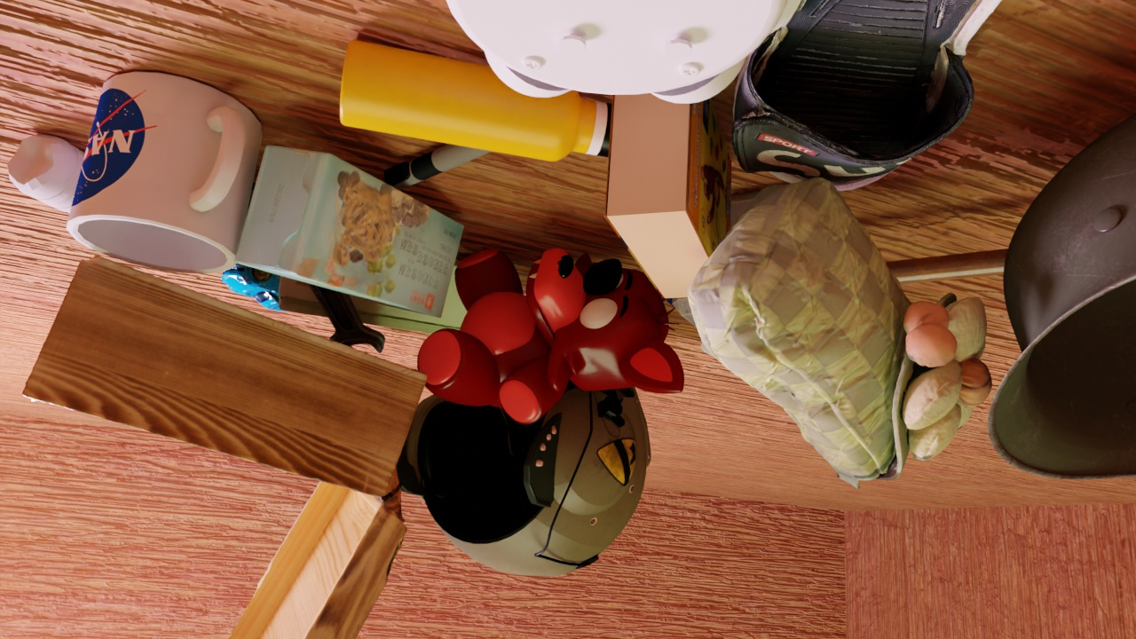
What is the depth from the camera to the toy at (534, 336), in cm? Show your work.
Edge pixels: (417, 367), (680, 360)
Physical span parallel to the image plane ≈ 20.4 cm
Apparent span = sqrt((680 - 417)^2 + (367 - 360)^2) = 263 px
Focal length ≈ 810 px
Depth = focal length * physical span / apparent span = 810 * 20.4 / 263 = 62.8 cm
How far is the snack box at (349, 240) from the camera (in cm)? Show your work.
Edge pixels: (251, 199), (457, 256)
Physical span parallel to the image plane ≈ 14.4 cm
Apparent span = sqrt((457 - 251)^2 + (256 - 199)^2) = 214 px
Depth = focal length * physical span / apparent span = 810 * 14.4 / 214 = 54.5 cm
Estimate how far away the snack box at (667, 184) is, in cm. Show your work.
Edge pixels: (674, 103), (665, 298)
Physical span parallel to the image plane ≈ 10.8 cm
Apparent span = sqrt((674 - 665)^2 + (298 - 103)^2) = 195 px
Depth = focal length * physical span / apparent span = 810 * 10.8 / 195 = 44.9 cm
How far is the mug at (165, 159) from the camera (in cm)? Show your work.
Edge pixels: (190, 79), (145, 265)
Physical span parallel to the image plane ≈ 11.3 cm
Apparent span = sqrt((190 - 145)^2 + (265 - 79)^2) = 191 px
Depth = focal length * physical span / apparent span = 810 * 11.3 / 191 = 47.9 cm
